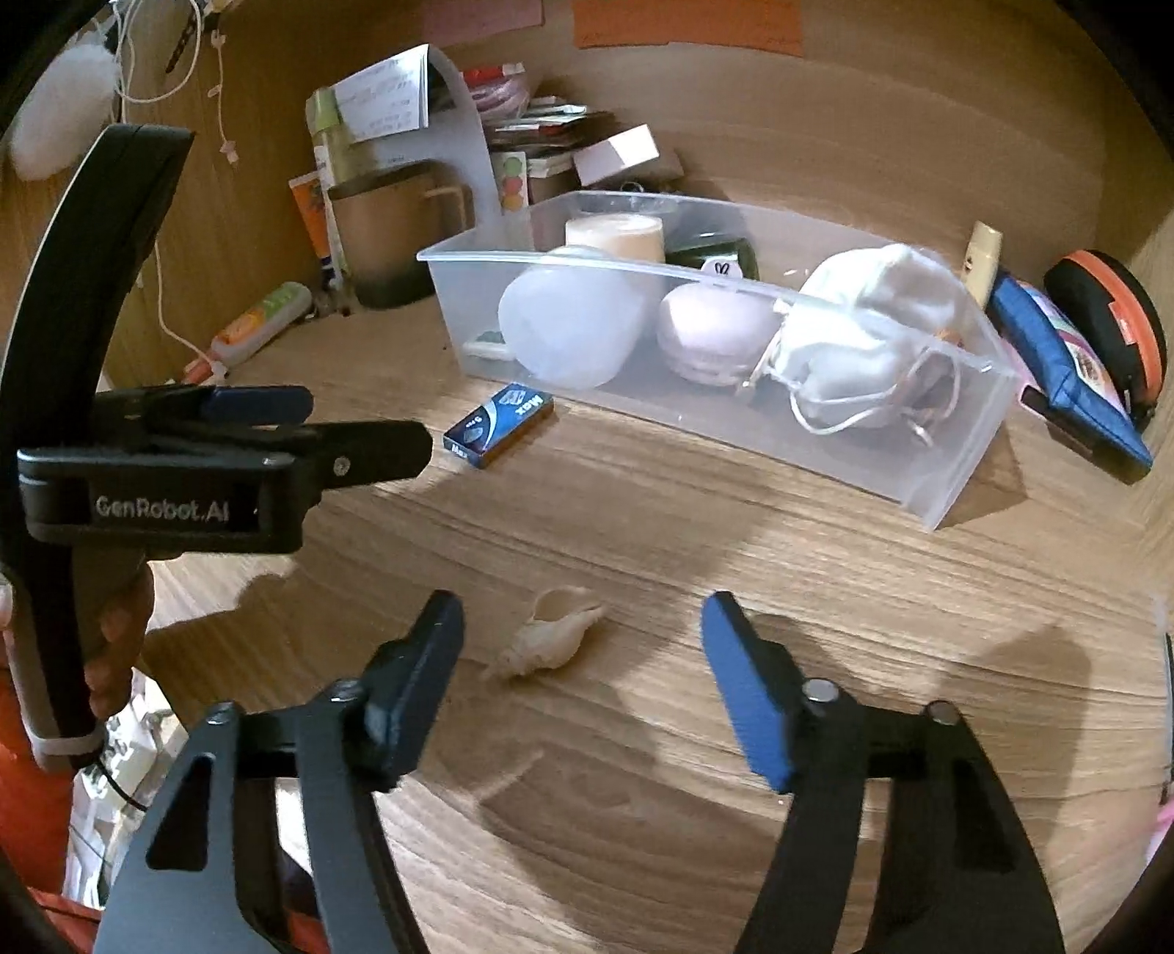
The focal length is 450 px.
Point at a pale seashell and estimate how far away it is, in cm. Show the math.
Pixel: (554, 634)
Endpoints: (526, 622), (571, 658)
Apparent size = √((571 - 526)² + (658 - 622)²) = 58 px
Actual size ≈ 1.6 cm
Distance = focal length · actual size / apparent size = 450 · 1.6 / 58 = 12.4 cm
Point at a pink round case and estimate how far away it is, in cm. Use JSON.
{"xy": [715, 326], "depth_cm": 15.1}
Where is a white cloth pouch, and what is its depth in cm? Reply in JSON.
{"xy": [865, 330], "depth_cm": 12.0}
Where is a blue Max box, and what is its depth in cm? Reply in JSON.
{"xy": [499, 425], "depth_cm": 19.6}
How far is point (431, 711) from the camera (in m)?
0.081
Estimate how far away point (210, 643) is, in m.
0.130
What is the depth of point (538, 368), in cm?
21.2
